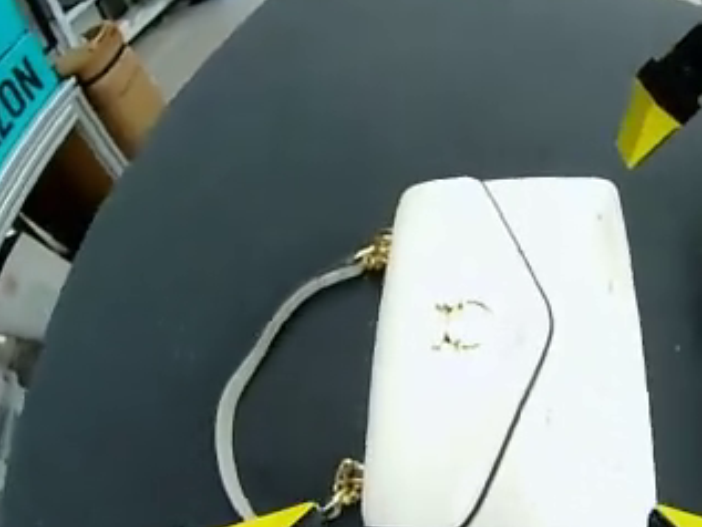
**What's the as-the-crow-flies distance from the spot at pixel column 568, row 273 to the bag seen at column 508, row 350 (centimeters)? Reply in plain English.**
Around 5.6 centimetres.

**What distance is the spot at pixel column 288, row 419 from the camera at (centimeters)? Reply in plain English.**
Roughly 27.5 centimetres from the viewpoint.

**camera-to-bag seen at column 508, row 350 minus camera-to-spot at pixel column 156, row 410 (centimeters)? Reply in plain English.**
Close to -10.2 centimetres.

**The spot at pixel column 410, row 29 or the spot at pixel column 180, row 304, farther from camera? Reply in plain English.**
The spot at pixel column 410, row 29.

